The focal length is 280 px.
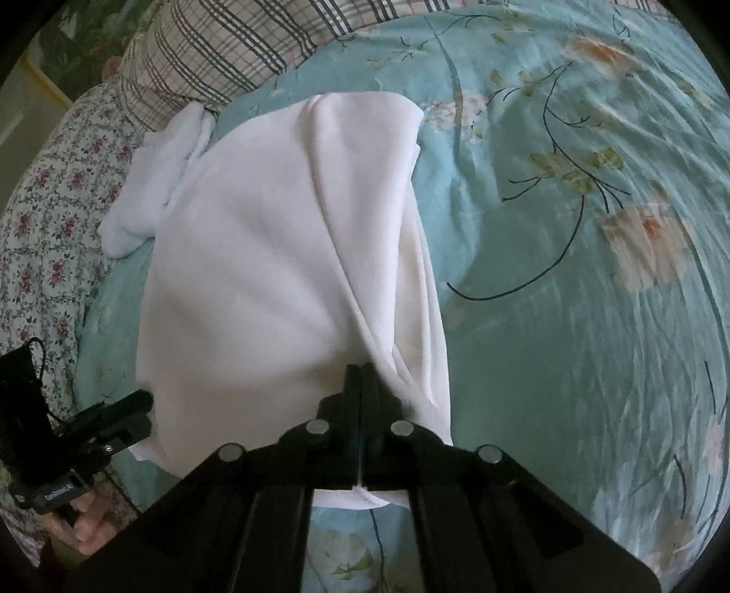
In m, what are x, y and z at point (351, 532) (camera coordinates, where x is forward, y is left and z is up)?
(0.100, 0.005, -0.109)

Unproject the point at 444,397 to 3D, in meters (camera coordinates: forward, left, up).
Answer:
(0.110, -0.034, -0.040)

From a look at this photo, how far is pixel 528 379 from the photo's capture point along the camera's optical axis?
0.094 m

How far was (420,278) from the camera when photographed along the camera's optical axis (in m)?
0.123

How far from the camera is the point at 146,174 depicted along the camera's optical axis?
408 millimetres

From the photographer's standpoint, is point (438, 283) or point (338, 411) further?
point (438, 283)

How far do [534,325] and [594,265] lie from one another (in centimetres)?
4.1

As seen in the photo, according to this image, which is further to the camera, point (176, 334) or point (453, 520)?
point (176, 334)

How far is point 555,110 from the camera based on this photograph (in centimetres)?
14.2

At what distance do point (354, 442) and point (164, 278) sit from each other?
18.1cm

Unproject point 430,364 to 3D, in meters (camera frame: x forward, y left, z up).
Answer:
(0.112, -0.028, -0.026)

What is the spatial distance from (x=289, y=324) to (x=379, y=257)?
0.052 meters

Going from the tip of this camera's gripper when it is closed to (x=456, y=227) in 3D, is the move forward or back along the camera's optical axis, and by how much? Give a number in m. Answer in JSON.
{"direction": "forward", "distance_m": 0.027}

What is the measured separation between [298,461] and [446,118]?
0.860ft

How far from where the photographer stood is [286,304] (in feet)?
0.432

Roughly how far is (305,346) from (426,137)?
193 mm

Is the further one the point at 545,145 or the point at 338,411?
the point at 545,145

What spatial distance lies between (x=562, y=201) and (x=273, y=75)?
0.527 m

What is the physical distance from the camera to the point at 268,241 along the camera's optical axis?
144 millimetres

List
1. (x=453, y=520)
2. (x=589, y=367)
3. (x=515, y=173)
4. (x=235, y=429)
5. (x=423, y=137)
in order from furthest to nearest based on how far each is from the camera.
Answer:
(x=423, y=137)
(x=515, y=173)
(x=235, y=429)
(x=589, y=367)
(x=453, y=520)

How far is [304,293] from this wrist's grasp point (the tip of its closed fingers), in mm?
49

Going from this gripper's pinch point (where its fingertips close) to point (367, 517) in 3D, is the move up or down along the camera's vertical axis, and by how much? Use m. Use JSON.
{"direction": "down", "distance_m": 0.062}

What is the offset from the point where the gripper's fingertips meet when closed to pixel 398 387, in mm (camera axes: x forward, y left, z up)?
(-25, -13, 3)

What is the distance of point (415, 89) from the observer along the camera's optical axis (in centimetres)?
22.5

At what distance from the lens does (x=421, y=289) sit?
12.1 cm

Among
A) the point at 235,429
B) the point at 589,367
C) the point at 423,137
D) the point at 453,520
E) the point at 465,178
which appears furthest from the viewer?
the point at 423,137

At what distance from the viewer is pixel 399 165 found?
12.9 cm
